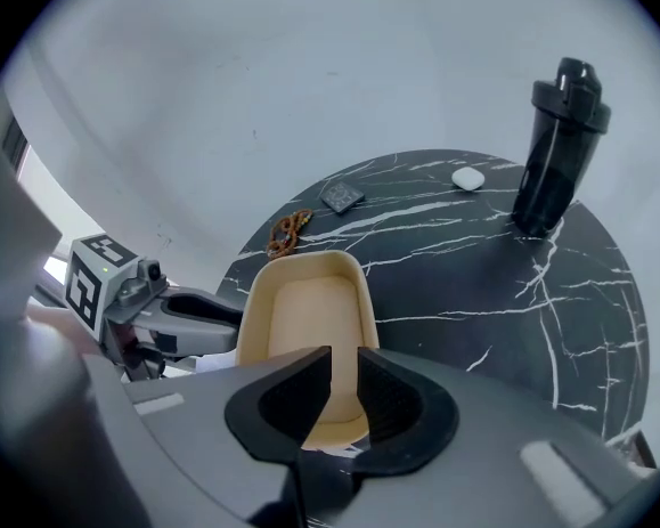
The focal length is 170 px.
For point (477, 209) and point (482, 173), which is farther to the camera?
point (482, 173)

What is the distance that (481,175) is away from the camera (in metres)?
0.212

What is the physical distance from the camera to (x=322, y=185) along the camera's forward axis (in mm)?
423

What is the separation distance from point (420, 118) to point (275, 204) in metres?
0.537

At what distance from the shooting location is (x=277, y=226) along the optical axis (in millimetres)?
380

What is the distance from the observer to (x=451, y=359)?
0.132 meters

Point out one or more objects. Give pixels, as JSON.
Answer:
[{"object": "black shaker bottle", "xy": [562, 147]}]

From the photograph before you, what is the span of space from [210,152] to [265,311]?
376mm

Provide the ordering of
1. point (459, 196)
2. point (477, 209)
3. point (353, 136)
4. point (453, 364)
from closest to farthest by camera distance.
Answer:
point (453, 364), point (477, 209), point (459, 196), point (353, 136)

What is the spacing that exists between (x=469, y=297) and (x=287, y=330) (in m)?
0.198

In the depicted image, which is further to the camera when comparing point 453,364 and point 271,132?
point 271,132

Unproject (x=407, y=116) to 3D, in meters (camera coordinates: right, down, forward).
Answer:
(0.231, -0.457, 0.405)

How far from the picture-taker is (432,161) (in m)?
0.309

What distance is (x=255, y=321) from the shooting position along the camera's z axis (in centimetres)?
15.7

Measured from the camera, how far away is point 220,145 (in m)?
0.302

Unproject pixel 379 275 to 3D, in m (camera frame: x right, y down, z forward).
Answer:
(0.064, 0.015, 0.219)

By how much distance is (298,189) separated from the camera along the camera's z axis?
441 mm

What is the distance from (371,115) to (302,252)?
0.420m
